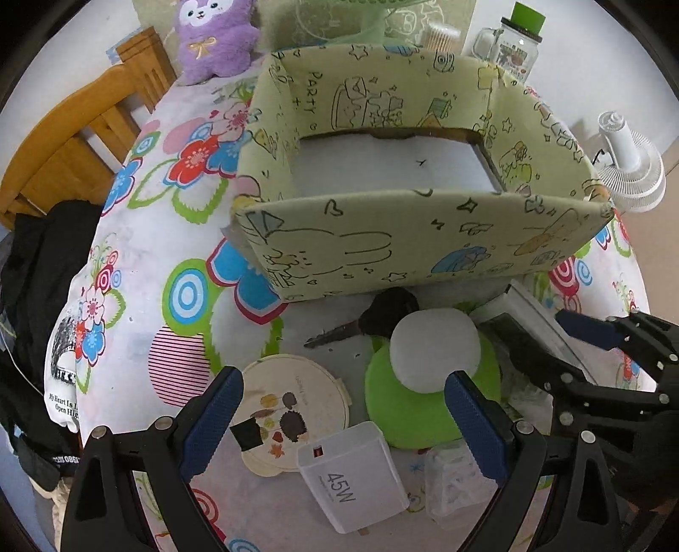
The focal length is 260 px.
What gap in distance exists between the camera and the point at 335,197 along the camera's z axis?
2.94 inches

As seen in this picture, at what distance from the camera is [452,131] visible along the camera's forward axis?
20.1cm

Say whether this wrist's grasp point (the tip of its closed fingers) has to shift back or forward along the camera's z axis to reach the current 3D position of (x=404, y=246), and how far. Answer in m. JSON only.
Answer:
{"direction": "back", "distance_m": 0.030}

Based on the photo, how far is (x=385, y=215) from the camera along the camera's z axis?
8.0 cm

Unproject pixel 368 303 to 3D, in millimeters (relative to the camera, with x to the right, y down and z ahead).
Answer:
(17, 5, 169)

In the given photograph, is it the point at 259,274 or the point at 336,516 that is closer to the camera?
the point at 336,516

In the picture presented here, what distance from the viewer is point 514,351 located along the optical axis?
143 mm

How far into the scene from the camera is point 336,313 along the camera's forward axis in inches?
6.59

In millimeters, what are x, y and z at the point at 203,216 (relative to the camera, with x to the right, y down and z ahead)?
(-116, -67, 189)

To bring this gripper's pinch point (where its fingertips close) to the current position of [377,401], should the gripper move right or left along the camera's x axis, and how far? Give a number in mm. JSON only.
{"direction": "right", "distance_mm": 22}

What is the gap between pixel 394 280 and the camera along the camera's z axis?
142 mm

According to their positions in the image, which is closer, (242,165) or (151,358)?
(242,165)

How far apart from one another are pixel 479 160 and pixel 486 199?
17.7 cm

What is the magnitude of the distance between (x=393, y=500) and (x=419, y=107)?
0.924 feet

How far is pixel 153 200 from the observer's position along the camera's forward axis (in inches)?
7.76

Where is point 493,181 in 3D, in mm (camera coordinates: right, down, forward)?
(139, -105, 194)

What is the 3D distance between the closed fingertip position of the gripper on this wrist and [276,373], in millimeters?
45

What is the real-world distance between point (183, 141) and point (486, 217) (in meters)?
0.31

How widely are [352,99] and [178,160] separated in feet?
0.63

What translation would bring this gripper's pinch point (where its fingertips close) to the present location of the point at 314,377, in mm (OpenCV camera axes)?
(-16, 13, 19)

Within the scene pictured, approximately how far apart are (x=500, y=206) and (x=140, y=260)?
25.6 cm

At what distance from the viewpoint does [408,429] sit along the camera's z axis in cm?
14.2

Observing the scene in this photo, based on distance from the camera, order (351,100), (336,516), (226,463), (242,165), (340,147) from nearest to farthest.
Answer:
(242,165) < (336,516) < (226,463) < (351,100) < (340,147)

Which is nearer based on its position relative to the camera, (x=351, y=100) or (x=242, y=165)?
(x=242, y=165)

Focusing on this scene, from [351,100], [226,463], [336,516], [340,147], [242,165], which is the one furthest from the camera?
[340,147]

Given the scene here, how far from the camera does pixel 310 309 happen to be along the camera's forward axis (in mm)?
168

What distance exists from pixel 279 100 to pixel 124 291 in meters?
0.20
